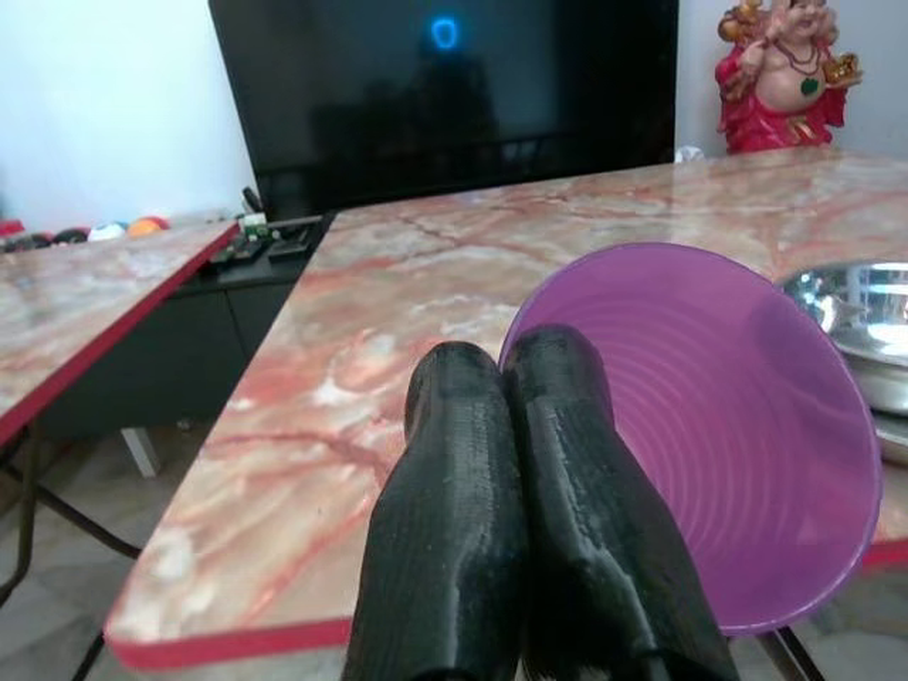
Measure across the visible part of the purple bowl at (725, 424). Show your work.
Real size ≈ 7.9 cm
Edge pixels: (588, 255), (849, 575)
Size in the image = √((849 − 588)² + (575 − 255)²) = 413 px
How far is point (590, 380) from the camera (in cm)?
8.7
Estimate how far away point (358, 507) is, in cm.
31.1
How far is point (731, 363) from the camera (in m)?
0.141
